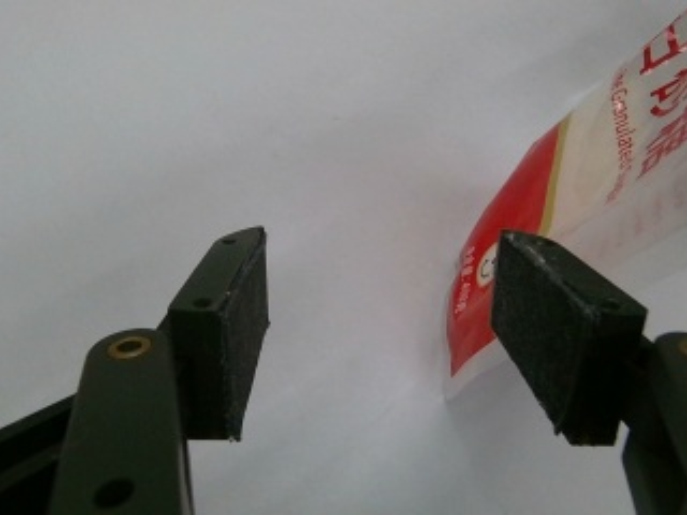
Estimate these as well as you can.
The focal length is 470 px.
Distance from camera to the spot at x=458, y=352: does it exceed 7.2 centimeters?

Yes

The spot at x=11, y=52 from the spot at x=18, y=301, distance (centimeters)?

~13.4 centimeters

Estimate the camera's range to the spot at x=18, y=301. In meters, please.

~0.158 meters

